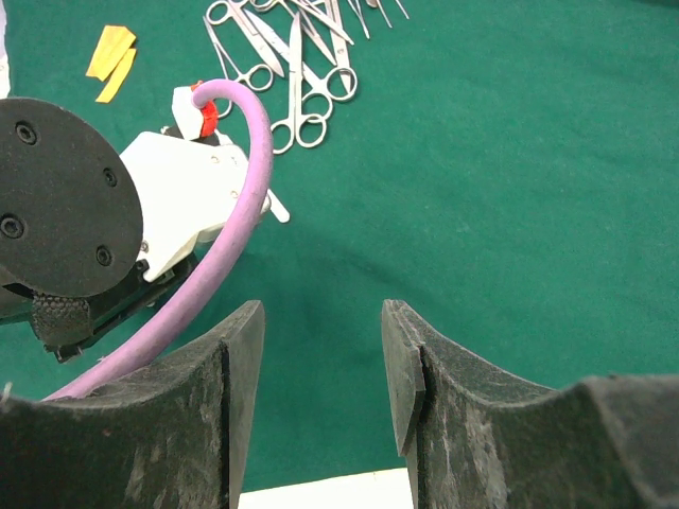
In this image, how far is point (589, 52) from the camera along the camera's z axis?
10.93 inches

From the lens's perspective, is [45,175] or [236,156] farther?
[236,156]

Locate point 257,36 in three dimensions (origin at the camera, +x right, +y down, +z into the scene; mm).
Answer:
(-76, -198, 373)

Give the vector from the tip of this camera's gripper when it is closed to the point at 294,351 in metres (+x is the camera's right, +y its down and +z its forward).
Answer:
(-0.025, 0.045, 0.131)

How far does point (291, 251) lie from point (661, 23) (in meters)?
0.29

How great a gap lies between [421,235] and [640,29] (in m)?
0.20

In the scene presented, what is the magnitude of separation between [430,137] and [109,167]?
0.724 ft

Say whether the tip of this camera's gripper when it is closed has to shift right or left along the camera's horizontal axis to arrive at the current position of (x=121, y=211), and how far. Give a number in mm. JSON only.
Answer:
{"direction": "left", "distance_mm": 64}

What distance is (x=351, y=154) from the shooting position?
31.1cm

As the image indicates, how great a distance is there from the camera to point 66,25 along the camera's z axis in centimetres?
45.7

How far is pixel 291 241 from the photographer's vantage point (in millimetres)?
305

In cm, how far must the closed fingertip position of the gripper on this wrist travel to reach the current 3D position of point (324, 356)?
13.3

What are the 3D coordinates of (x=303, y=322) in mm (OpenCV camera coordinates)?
(-25, 45, 284)

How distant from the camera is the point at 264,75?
35.9cm

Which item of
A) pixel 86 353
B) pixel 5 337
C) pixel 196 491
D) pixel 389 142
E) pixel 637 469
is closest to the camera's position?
pixel 637 469

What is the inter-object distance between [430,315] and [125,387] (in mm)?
211

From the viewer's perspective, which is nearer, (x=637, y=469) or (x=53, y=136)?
(x=637, y=469)

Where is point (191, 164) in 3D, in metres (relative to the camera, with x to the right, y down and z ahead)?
(-0.068, -0.041, 0.188)

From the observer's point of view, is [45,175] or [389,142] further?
[389,142]

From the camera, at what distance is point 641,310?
0.23 metres

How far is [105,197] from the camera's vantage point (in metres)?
0.13

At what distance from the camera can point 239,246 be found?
106 mm

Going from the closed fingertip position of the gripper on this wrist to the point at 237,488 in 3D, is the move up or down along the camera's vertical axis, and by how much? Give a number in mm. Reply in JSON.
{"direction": "down", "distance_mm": 41}

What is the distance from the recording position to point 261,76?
14.15 inches

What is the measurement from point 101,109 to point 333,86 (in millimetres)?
240

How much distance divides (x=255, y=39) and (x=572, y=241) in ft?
1.02

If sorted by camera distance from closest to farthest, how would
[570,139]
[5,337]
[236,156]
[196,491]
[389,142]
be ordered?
[196,491], [236,156], [570,139], [389,142], [5,337]
